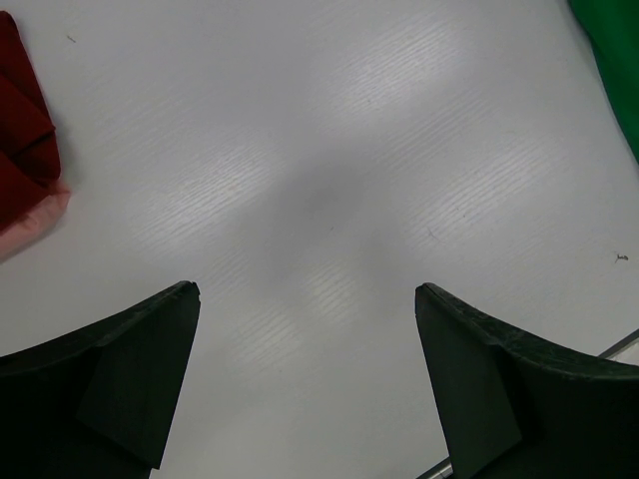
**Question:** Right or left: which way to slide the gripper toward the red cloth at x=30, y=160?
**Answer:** left

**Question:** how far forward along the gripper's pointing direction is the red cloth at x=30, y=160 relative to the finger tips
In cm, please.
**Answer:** around 12.3 cm

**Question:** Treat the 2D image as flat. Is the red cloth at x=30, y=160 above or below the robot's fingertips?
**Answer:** above

